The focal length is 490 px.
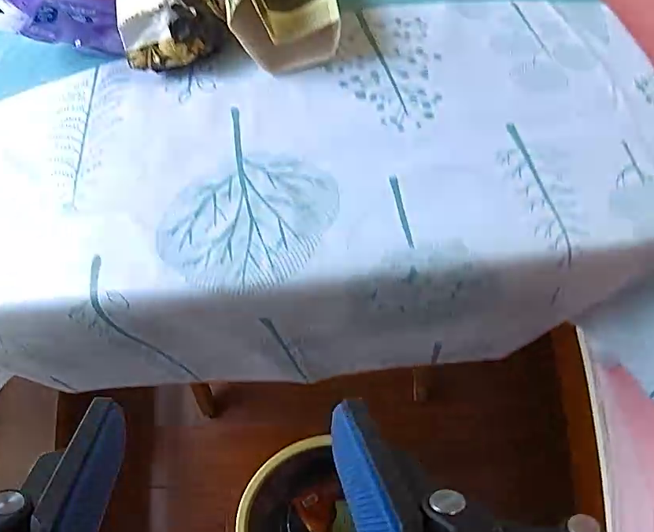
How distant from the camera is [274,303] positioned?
0.25m

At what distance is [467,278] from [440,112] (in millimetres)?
108

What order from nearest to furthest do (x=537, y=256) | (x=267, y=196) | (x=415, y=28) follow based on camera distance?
(x=537, y=256)
(x=267, y=196)
(x=415, y=28)

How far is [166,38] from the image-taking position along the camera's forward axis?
29.6cm

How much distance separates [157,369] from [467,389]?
2.187 ft

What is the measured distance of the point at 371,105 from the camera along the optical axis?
0.29 m

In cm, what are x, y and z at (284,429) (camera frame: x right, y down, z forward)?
(-7.2, 30.4, 86.7)

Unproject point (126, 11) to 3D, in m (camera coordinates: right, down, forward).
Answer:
(-0.134, -0.184, 0.289)

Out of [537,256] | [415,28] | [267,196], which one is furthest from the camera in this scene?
[415,28]

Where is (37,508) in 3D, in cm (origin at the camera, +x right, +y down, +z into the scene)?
(-4.8, 4.2, 6.5)

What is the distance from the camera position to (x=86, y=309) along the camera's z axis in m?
0.25

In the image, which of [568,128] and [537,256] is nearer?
[537,256]

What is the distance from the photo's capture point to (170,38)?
0.968 feet

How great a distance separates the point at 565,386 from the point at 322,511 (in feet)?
1.47

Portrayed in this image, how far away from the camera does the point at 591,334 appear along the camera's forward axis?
14.81 inches

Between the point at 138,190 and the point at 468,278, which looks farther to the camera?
the point at 138,190

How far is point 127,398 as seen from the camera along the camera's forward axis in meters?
0.91

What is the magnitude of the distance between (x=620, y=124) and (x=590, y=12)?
0.443ft

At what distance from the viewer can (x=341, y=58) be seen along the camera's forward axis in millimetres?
315

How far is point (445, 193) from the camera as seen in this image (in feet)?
0.85

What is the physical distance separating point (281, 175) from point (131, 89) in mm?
153

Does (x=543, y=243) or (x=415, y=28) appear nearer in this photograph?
(x=543, y=243)

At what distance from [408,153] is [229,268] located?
12.1 cm
